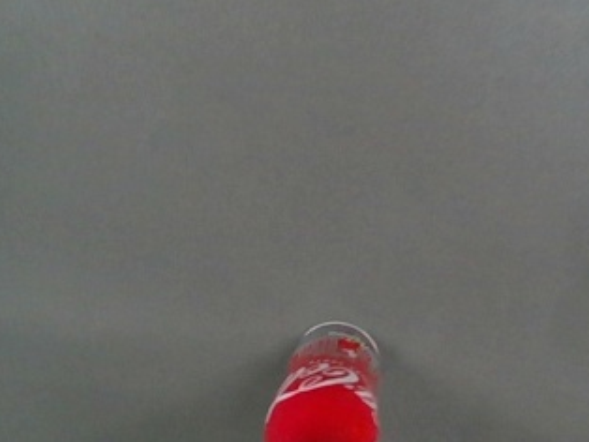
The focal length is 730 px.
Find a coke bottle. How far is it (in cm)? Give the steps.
Location: (319, 427)
Opposite edges: (265, 439), (375, 441)
Apparent size = √((375 − 265)² + (441 − 439)²) = 110 px
True size ≈ 4.9 cm
Depth = focal length × true size / apparent size = 730 × 4.9 / 110 = 32.5 cm
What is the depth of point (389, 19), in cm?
41.1
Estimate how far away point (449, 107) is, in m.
0.417
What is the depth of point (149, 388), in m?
0.440
